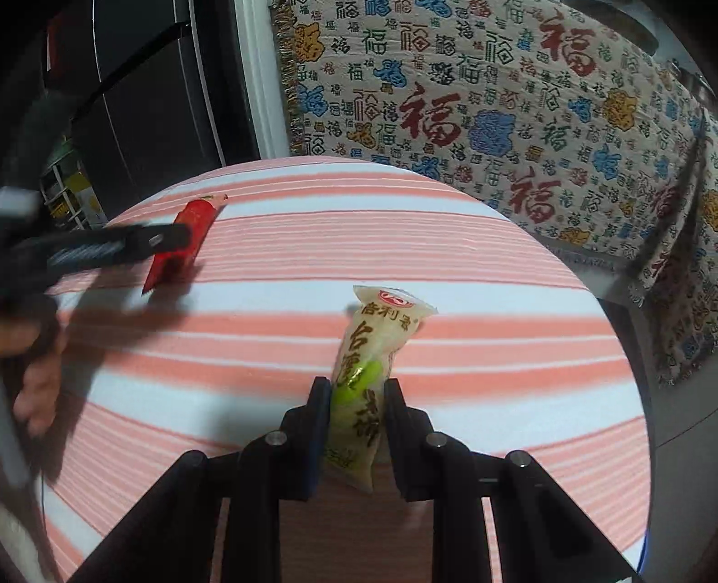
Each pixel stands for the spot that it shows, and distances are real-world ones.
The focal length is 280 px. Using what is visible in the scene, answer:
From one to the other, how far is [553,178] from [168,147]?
2.993ft

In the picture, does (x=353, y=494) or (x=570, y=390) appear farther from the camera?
(x=570, y=390)

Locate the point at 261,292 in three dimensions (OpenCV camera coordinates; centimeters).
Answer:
(-6.0, 0.0, 16.6)

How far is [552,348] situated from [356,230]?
0.157 metres

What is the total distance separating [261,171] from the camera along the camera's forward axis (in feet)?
0.975

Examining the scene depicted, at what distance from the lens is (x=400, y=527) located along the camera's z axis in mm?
80

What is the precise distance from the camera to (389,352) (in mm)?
126

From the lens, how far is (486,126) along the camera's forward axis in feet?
1.357

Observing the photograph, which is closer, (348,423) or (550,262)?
(348,423)

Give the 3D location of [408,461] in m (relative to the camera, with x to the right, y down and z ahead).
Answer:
(0.014, 0.048, 0.068)

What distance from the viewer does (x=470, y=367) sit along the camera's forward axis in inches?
5.07

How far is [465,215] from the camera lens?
0.729ft

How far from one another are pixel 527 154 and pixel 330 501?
1.939 ft

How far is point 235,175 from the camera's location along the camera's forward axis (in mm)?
297

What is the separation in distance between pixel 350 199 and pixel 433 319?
13.9cm

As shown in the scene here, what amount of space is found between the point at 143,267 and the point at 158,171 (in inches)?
26.33

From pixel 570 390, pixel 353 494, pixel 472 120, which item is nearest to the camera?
pixel 353 494

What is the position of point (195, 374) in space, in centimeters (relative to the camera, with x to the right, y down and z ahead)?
(-8.7, 4.3, 12.7)

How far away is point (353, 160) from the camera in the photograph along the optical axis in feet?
0.984

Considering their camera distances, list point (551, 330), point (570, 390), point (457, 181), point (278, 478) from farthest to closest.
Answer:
point (457, 181) → point (551, 330) → point (570, 390) → point (278, 478)

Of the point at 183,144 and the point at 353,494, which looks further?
the point at 183,144

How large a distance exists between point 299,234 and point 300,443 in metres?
0.161

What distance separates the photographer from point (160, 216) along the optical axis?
0.250 m
